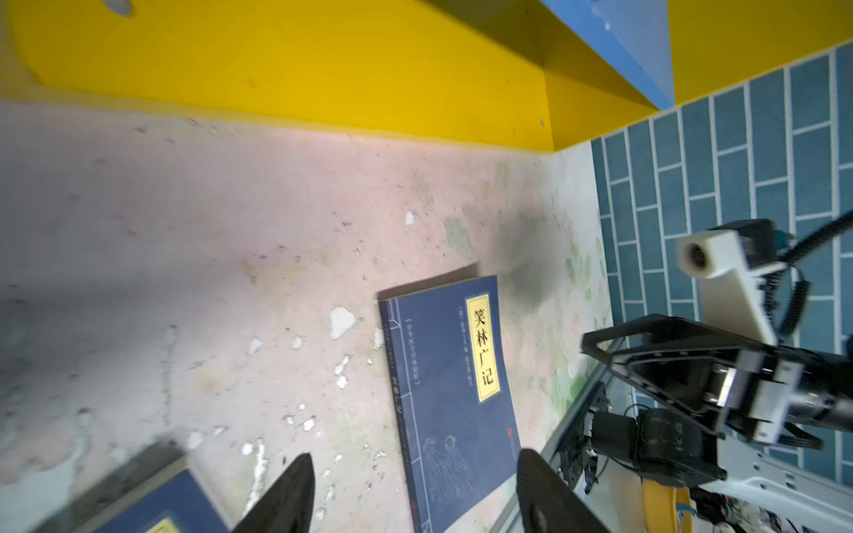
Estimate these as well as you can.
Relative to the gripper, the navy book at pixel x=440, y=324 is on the right.
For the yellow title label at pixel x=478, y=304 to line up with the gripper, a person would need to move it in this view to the left.
